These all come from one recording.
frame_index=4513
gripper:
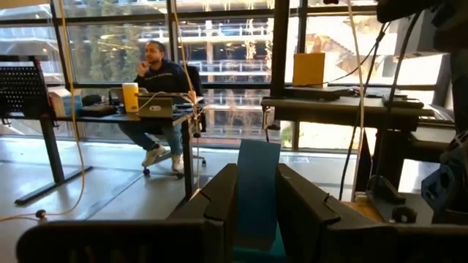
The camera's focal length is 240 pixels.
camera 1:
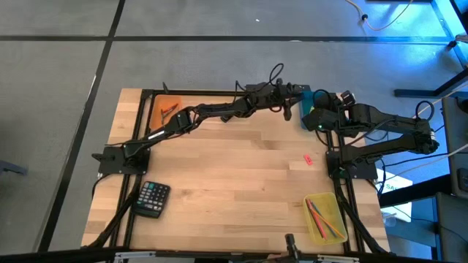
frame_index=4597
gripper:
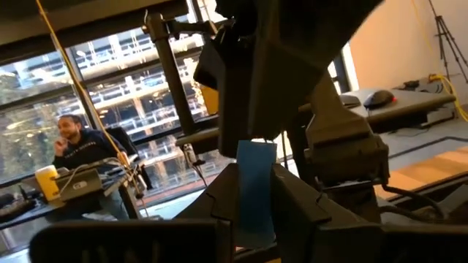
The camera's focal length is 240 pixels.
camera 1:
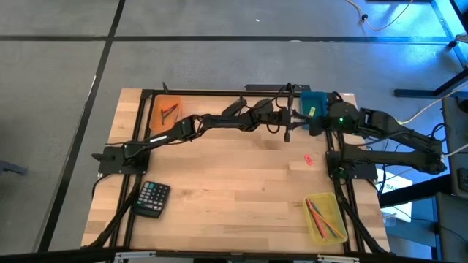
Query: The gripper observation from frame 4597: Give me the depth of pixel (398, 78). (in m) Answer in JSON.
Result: {"answer_m": 2.94}
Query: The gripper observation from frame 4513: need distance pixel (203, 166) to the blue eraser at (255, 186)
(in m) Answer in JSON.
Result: {"answer_m": 2.64}
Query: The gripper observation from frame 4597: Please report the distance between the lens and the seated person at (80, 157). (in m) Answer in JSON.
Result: {"answer_m": 1.97}
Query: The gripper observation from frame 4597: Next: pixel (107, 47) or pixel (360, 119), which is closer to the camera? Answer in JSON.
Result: {"answer": "pixel (360, 119)"}
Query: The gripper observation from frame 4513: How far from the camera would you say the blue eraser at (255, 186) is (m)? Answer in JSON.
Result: {"answer_m": 0.11}
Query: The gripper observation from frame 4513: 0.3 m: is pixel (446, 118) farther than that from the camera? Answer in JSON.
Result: {"answer": true}
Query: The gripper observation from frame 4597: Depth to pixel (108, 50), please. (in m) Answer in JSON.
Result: {"answer_m": 2.75}
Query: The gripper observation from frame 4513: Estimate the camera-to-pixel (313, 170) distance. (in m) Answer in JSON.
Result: {"answer_m": 2.60}
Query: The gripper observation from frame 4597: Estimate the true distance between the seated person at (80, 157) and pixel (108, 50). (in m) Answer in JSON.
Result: {"answer_m": 1.43}
